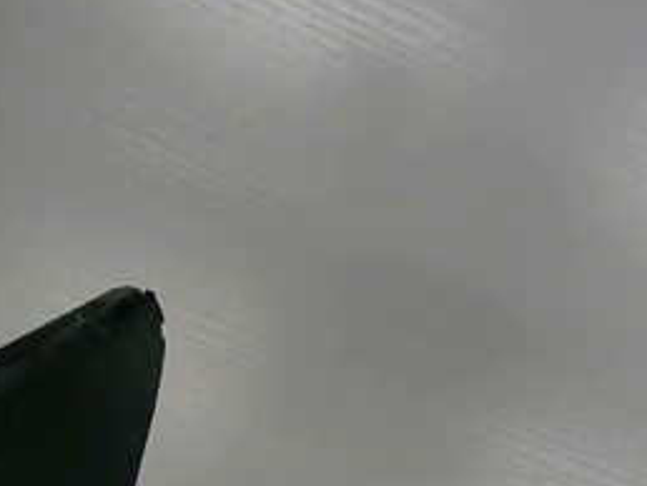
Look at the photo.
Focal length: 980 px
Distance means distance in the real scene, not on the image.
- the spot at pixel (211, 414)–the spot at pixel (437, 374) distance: 8.5 cm.
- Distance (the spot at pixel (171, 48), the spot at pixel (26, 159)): 6.5 cm.
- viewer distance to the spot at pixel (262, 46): 35.6 cm.
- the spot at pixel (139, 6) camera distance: 35.6 cm.
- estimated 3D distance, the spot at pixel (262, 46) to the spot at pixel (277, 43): 0.5 cm.
